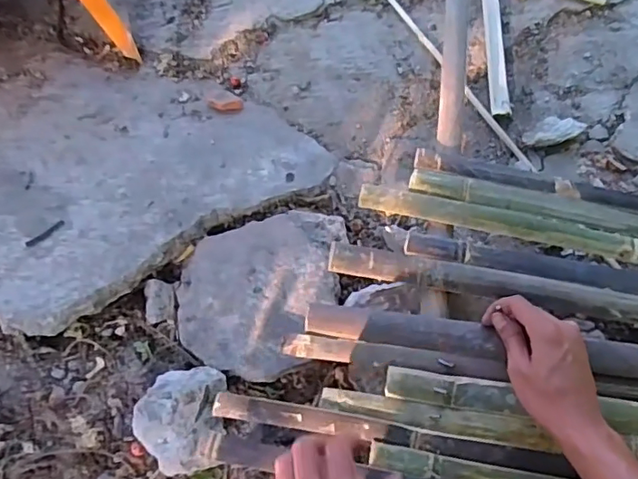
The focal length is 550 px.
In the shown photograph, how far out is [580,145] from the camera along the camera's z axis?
767 millimetres

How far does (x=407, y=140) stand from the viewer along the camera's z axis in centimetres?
79.3

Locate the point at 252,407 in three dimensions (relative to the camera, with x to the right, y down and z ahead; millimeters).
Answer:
(-65, 168, 561)

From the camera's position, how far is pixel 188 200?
73.5 centimetres

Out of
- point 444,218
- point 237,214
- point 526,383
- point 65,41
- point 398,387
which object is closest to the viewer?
point 526,383

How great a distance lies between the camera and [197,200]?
2.411 feet

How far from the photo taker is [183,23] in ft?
3.082

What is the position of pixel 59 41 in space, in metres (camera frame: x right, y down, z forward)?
(-0.423, -0.326, 0.939)

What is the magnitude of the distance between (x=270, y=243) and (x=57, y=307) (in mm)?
246

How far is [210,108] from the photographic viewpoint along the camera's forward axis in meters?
0.842

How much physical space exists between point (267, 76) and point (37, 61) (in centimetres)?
36.6

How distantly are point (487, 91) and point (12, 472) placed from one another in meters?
0.772

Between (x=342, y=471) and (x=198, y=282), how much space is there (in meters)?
0.338

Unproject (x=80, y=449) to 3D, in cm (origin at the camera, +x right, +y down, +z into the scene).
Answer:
(-25.0, 22.1, 60.7)

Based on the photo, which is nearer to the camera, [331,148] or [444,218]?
[444,218]

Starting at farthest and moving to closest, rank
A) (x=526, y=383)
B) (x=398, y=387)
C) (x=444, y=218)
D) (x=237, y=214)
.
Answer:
(x=237, y=214), (x=444, y=218), (x=398, y=387), (x=526, y=383)

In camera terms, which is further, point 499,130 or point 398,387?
point 499,130

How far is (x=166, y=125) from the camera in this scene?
82.1 cm

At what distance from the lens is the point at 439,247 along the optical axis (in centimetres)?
61.7

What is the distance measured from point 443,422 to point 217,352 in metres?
0.265

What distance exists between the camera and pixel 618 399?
0.530 meters

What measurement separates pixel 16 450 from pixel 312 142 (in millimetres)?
511

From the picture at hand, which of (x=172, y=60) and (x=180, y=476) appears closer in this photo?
(x=180, y=476)
